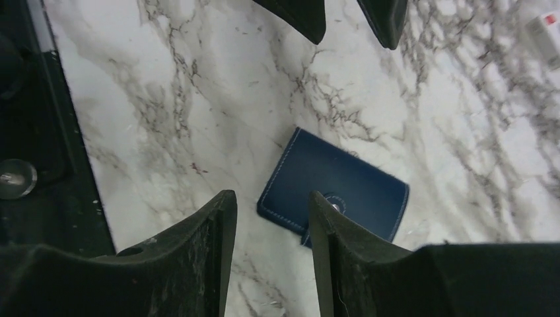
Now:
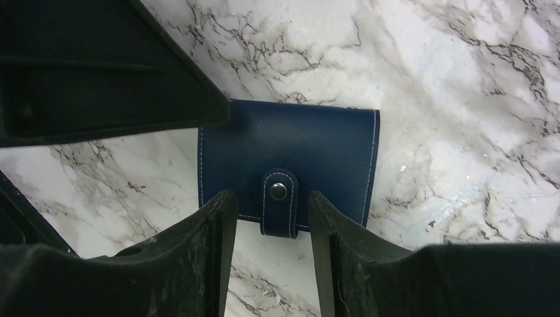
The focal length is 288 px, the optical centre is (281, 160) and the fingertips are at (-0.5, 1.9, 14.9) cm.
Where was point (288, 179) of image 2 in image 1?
[342, 204]
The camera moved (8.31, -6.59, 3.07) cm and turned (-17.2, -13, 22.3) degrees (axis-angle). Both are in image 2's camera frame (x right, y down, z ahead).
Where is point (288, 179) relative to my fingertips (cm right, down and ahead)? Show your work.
Same point in image 1: (342, 204)
Lens distortion: small
Without the rotation = (342, 204) rotated by (17.2, 13, -22.3) degrees = (411, 76)
Disparity in x = 411 - 288 = 123 px
Pixels from centre = 411 - 281 = 130 px
Depth = (focal length * move right - pixels from centre * move ahead) / disparity = (288 * 8.31 - 130 * 3.07) / 123 = (2393.28 - 399.1) / 123 = 1994.18 / 123 = 16.2 cm
Right of the camera = (x - centre x) * depth / focal length = (288 - 281) * 16.2 / 288 = 0.4 cm
Down from the camera = (y - centre y) * depth / focal length = (179 - 160) * 16.2 / 288 = 1.1 cm
From the fingertips = (right, down, depth) - fingertips = (0.4, 1.1, 16.2) - (-0.5, 1.9, 14.9) = (0.9, -0.8, 1.3) cm
Between the fingers? maybe
